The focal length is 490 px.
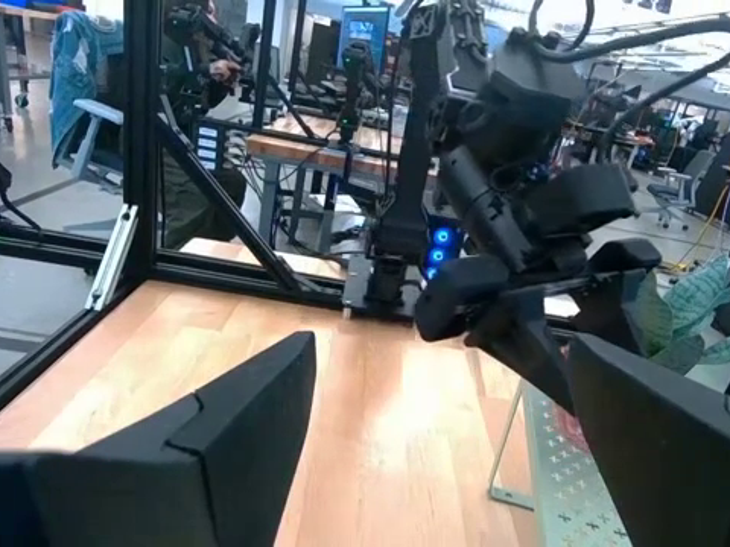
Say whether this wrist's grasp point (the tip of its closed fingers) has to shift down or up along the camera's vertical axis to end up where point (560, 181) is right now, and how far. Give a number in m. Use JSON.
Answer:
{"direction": "up", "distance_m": 0.076}

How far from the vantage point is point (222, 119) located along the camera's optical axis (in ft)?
6.941

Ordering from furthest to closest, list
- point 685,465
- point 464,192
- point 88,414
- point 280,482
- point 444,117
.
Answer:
point 88,414
point 444,117
point 464,192
point 280,482
point 685,465

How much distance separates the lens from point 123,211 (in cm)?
69.1

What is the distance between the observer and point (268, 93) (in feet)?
7.375

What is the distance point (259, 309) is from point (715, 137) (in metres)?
5.140

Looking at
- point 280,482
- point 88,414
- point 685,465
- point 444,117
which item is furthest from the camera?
point 88,414

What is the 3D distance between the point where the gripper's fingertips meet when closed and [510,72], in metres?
0.253

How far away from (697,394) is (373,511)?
0.402 meters

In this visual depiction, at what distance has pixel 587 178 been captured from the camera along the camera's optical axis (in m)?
0.291

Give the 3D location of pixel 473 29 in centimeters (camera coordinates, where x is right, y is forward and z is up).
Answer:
(10.9, 48.4, 24.4)

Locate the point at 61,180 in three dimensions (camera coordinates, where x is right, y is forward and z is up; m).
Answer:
(-1.870, 3.176, 0.580)

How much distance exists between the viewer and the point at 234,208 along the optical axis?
2.338 ft

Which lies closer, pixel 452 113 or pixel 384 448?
pixel 452 113

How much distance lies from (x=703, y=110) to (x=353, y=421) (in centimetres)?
531.5

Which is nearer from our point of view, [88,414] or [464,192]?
[464,192]

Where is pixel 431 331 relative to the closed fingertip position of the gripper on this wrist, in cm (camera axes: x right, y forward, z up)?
(2.3, 19.8, -1.9)

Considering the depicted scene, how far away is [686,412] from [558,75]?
0.292m

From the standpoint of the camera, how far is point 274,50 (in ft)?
6.815

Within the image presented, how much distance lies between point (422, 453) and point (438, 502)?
2.37 inches

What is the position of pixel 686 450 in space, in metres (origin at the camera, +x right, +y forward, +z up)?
(0.045, 0.065, -0.025)

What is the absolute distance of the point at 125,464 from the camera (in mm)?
46

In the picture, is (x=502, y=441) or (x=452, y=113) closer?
(x=452, y=113)

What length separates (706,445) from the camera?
61mm

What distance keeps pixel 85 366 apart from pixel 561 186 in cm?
50.6

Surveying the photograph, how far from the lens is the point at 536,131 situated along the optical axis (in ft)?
1.025

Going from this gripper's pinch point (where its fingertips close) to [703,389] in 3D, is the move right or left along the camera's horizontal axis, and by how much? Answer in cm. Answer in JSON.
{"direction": "right", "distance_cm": 3.4}
